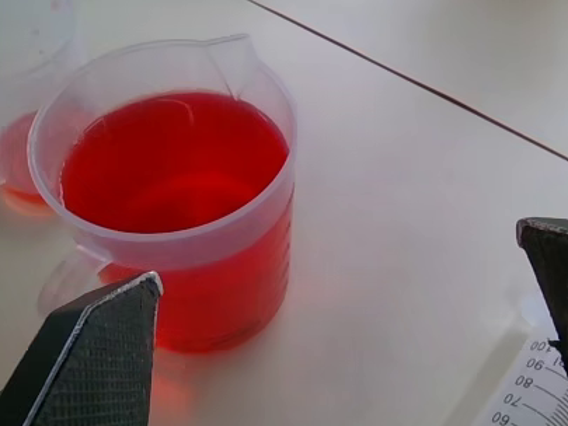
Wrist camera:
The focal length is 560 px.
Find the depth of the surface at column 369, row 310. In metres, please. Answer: 0.240 metres
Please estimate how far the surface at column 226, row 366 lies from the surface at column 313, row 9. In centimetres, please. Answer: 24.6 centimetres
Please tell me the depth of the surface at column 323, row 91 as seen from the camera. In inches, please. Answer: 12.5 inches
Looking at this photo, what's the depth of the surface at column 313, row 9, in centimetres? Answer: 36.6 centimetres
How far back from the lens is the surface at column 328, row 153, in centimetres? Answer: 29.0 centimetres
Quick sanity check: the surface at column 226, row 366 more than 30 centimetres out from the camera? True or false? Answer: false
